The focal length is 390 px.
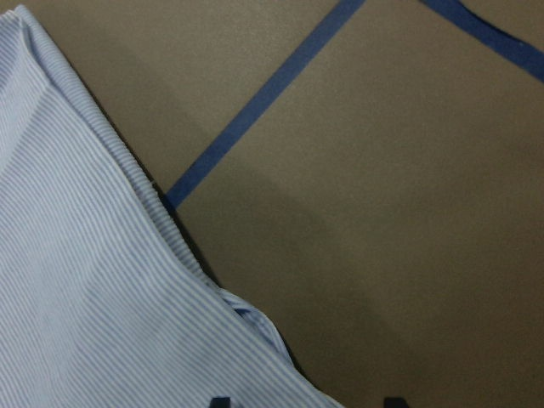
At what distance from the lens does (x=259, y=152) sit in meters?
0.186

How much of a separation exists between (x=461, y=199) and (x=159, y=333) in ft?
0.459

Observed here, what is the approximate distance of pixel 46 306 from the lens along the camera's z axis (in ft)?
0.643

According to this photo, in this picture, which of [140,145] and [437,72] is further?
[140,145]

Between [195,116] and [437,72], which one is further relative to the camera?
[195,116]

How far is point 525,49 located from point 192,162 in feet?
0.503

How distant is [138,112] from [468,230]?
16.9cm

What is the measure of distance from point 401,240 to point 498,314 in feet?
0.143

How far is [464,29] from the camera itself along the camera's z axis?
16.7cm

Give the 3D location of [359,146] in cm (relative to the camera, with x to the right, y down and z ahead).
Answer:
(3.8, -2.5, 17.3)

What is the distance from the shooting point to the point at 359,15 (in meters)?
0.183

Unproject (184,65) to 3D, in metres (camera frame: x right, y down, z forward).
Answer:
(-0.047, -0.072, 0.207)

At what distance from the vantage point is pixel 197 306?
169 millimetres

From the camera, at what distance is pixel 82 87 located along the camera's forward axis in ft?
0.699

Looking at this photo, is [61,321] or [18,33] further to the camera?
[18,33]

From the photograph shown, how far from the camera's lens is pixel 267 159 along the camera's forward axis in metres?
0.185

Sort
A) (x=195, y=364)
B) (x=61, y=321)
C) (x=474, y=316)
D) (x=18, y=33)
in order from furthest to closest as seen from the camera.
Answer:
(x=18, y=33) → (x=61, y=321) → (x=195, y=364) → (x=474, y=316)

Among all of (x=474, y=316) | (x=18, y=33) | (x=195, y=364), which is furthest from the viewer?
(x=18, y=33)

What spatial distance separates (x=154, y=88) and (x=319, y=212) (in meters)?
0.112

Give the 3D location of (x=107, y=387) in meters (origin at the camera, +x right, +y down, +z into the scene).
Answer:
(-0.076, 0.084, 0.179)

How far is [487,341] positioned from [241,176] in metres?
0.122

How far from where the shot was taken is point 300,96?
18.5cm

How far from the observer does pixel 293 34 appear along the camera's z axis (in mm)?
191
